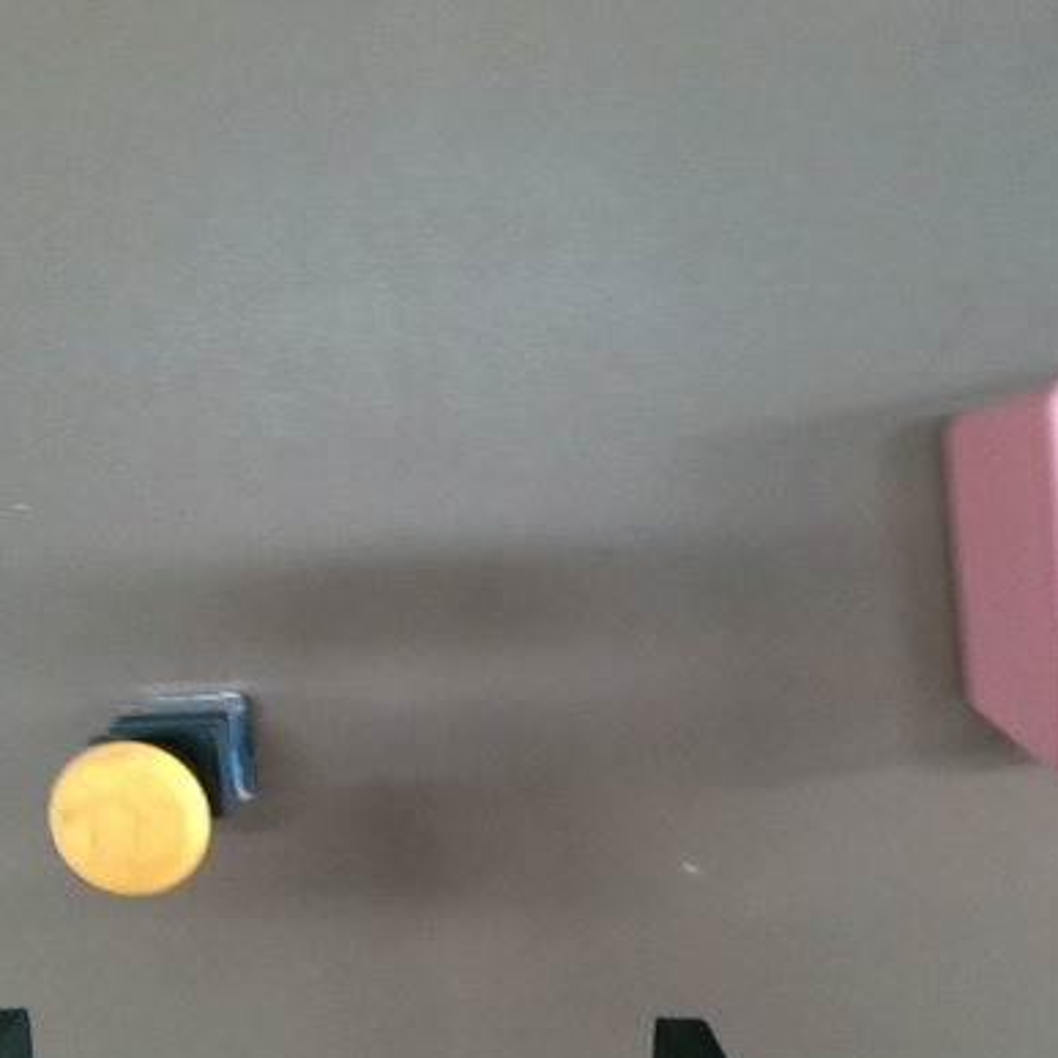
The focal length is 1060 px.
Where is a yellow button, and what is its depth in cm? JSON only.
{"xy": [127, 813], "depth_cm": 25.8}
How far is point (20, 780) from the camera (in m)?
0.336
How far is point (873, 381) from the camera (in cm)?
31.4
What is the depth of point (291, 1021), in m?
0.352
